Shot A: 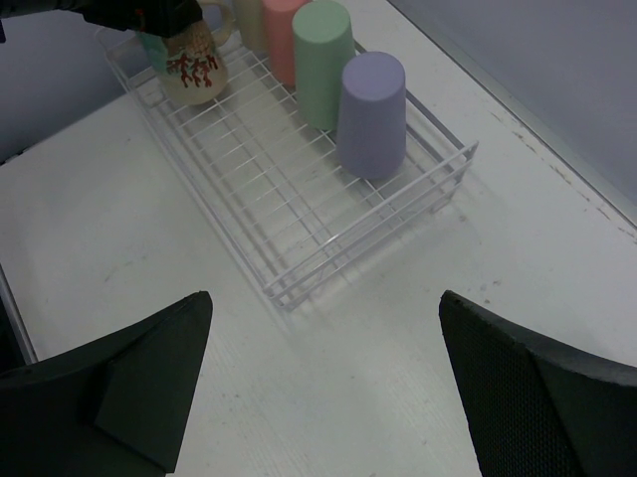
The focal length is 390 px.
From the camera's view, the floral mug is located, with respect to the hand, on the left.
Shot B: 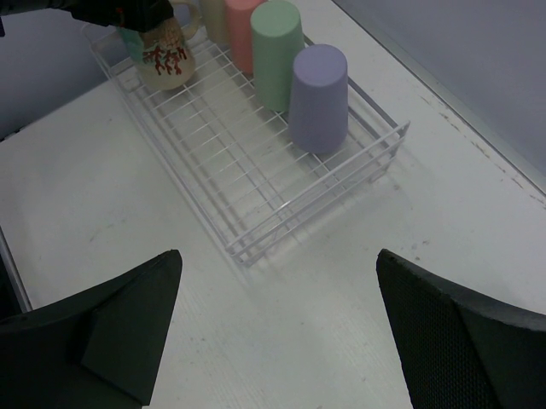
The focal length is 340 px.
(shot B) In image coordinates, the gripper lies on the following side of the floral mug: right.
